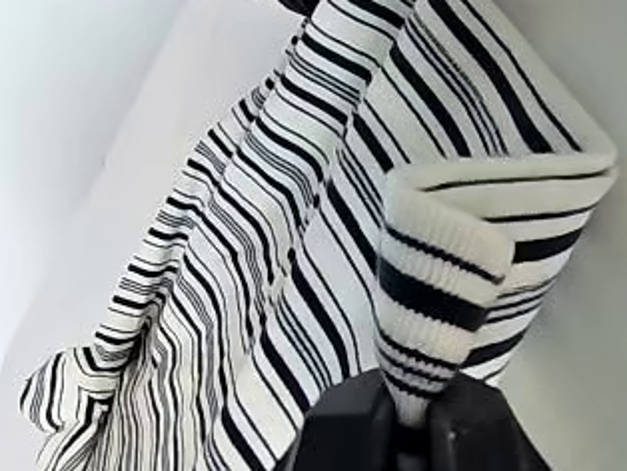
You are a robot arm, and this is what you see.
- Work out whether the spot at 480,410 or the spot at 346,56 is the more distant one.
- the spot at 346,56
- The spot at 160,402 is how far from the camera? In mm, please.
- approx. 282 millimetres
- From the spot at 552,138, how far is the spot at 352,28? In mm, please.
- approx. 108 millimetres
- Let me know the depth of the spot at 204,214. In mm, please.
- approx. 302 millimetres
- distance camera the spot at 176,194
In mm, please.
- approx. 337 millimetres
